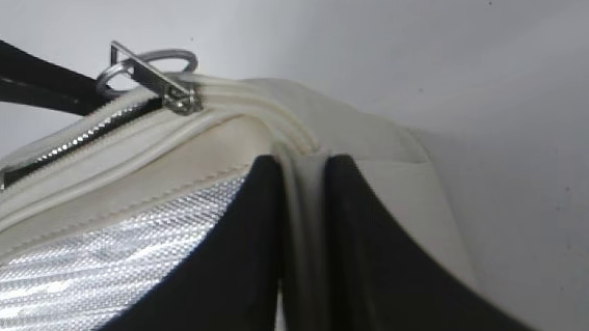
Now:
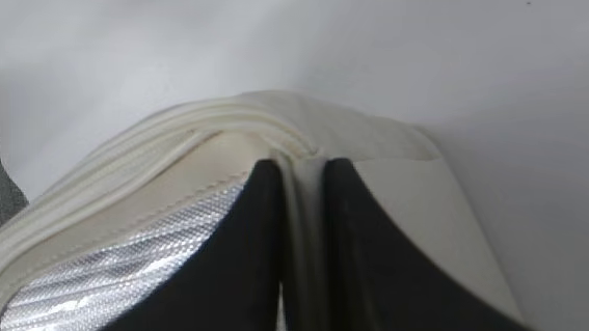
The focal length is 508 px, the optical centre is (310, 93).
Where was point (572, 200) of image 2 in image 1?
[554, 207]
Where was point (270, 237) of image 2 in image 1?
on the gripper
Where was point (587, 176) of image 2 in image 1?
[569, 184]
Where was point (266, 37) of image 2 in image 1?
[255, 34]
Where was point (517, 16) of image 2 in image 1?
[506, 22]
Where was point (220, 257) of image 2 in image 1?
on the gripper
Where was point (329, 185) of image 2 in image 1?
on the gripper
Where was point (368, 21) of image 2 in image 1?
[358, 22]
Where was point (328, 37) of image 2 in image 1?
[318, 37]
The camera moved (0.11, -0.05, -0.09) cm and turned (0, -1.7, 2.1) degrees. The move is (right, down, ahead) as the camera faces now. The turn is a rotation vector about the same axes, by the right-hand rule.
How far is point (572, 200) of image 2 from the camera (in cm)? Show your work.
Same point in image 1: (554, 207)
Lens distortion: small
With the camera's turn undone = (554, 207) rotated by (0, 1.7, -2.1) degrees = (577, 199)
Disparity in x = 577 - 572 = 5 px, too small to triangulate
Estimated depth ~ 17.6 cm
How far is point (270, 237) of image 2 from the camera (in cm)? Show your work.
Same point in image 1: it moves with the camera, so can't triangulate
Estimated depth ~ 8.7 cm
